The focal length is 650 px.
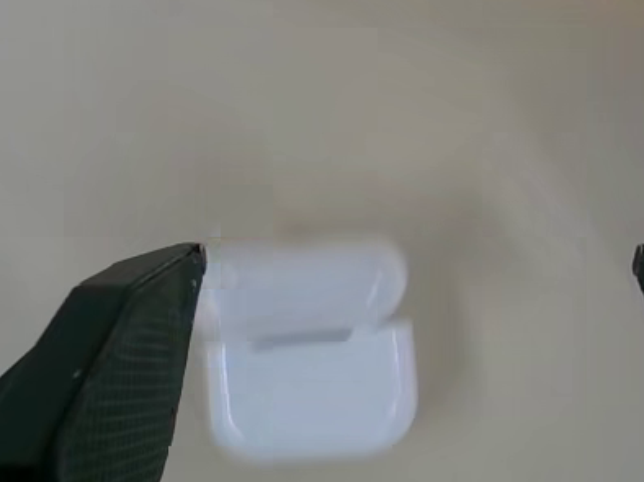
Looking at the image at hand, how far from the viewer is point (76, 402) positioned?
0.208 feet

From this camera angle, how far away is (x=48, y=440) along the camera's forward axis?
0.060 m

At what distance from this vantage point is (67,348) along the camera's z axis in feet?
0.224

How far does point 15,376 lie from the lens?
6.6cm

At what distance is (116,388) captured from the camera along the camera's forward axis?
71 millimetres

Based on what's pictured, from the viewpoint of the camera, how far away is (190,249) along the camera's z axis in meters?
0.099

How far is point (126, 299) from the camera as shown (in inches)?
2.96

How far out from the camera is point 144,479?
0.255 ft
